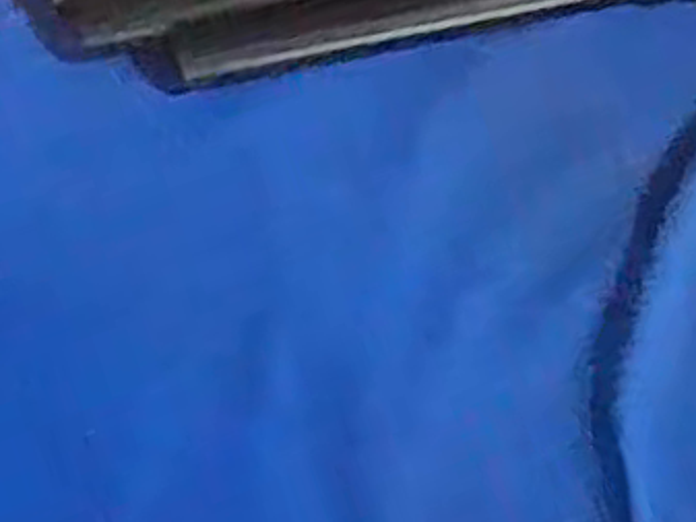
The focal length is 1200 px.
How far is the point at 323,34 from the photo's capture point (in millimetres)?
499

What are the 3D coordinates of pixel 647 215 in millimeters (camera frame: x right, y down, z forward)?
(122, -18, 476)

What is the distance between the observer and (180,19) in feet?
1.634

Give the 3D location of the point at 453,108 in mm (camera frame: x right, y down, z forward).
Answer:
(45, -64, 496)

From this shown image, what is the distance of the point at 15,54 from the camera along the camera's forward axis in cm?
49.3

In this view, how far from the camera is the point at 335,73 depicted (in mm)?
498

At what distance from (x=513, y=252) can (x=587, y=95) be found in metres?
0.078

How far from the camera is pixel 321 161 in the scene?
489 mm

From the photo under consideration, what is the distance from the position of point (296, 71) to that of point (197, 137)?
0.158 ft

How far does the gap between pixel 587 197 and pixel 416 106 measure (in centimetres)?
8.1

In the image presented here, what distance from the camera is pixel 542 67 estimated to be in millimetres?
502

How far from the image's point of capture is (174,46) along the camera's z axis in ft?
1.631

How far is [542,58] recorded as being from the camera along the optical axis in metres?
0.503

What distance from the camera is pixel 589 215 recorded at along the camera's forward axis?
47.8cm

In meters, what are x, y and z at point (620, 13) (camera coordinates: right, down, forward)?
(0.119, -0.108, 0.507)
